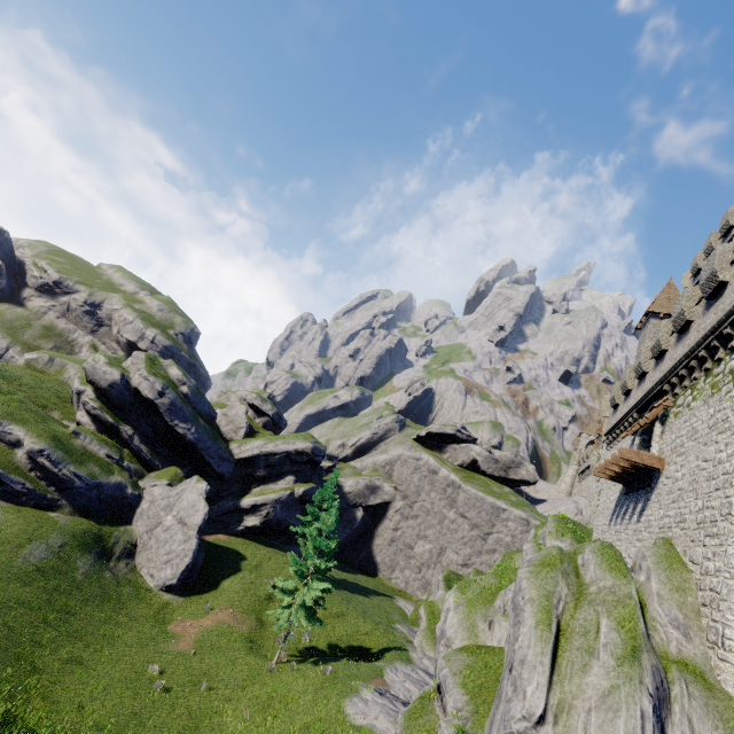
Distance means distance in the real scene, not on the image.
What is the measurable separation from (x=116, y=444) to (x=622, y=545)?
42471mm

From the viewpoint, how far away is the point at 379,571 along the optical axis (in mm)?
49719

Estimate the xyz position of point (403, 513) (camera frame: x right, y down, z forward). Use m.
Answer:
(5.07, 20.53, 51.53)

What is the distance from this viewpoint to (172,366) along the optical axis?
41781 millimetres

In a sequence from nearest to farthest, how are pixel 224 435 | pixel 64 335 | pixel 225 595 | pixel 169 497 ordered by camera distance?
pixel 225 595, pixel 169 497, pixel 224 435, pixel 64 335

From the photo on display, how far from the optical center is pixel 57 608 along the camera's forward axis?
23.0m

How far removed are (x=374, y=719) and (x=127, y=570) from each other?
24.0 metres

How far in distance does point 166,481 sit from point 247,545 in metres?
10.8

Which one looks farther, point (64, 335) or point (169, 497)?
point (64, 335)

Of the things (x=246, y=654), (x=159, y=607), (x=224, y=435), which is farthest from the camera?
(x=224, y=435)

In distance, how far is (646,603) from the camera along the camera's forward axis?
1211 centimetres

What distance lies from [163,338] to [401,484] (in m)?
44.0

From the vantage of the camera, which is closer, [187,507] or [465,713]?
[465,713]

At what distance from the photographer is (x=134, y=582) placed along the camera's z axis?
29.7 metres

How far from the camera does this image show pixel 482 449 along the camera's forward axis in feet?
180

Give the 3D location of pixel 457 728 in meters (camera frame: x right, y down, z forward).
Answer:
(3.61, 14.53, 14.73)

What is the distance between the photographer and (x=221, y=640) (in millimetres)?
26438

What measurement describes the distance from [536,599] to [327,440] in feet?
179

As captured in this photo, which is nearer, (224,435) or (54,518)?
(54,518)

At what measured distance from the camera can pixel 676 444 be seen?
16.6m

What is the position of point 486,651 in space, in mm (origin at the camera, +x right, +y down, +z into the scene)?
(6291, 14961, 19266)

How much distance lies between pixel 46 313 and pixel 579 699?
7360 centimetres

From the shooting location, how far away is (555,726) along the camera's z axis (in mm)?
8414
